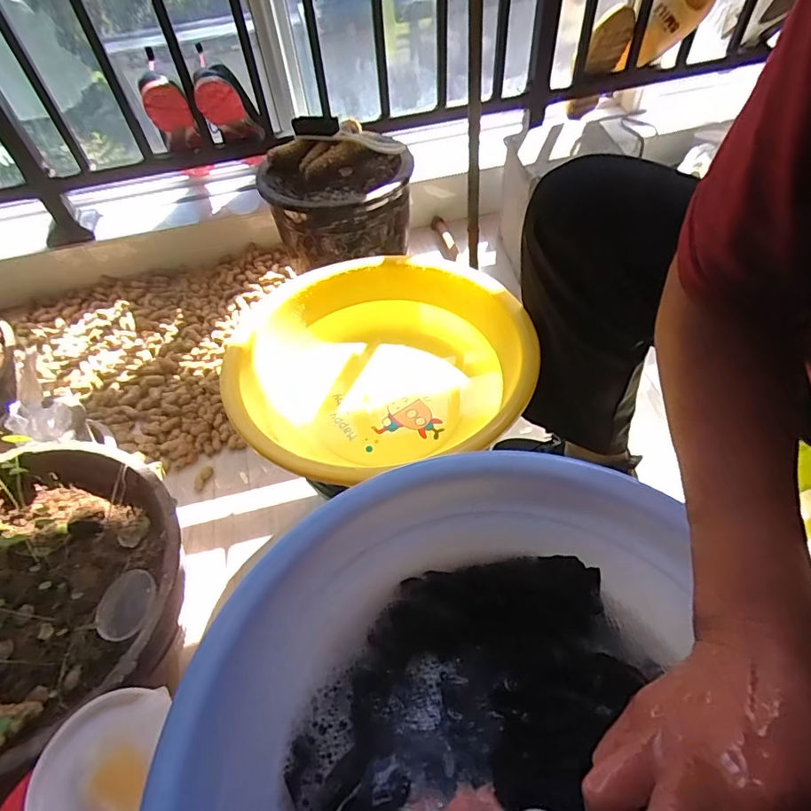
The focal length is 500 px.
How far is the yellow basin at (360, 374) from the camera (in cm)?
59.4
